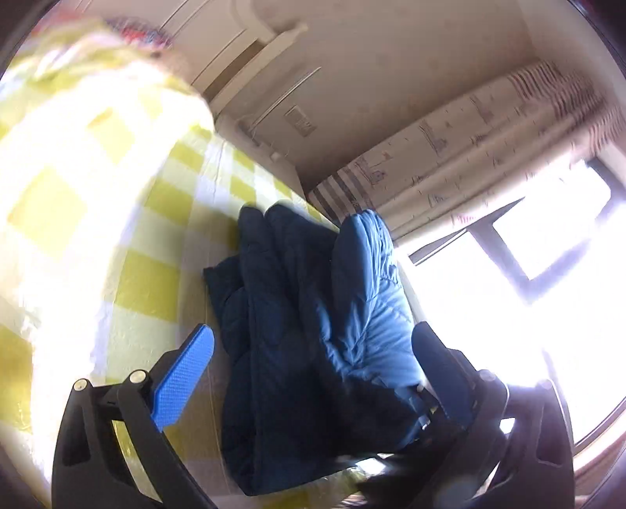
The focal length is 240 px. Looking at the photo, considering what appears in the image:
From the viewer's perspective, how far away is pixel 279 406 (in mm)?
149

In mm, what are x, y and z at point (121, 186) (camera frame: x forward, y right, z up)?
(169, -182, 69)

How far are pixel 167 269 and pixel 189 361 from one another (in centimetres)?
14.2

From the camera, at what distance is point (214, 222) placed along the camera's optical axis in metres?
0.285

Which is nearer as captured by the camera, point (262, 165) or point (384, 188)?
point (262, 165)

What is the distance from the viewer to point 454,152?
922mm

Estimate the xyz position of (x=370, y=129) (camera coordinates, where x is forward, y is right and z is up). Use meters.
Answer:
(1.220, 0.334, 0.741)

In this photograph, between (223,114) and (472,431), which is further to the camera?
(223,114)

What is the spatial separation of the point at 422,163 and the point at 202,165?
1041 mm

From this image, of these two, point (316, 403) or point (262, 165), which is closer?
point (316, 403)

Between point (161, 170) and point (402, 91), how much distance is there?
4.415 ft

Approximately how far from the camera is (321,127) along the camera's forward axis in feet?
3.829

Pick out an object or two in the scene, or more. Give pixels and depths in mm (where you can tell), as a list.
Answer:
- curtain (470, 148): 834 mm
- checked bedsheet (98, 195)

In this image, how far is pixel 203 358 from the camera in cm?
9.7

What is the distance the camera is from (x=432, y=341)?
3.56 inches

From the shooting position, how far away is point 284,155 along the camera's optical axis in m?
1.246

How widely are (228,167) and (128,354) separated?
13.63 inches

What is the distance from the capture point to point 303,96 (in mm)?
1004
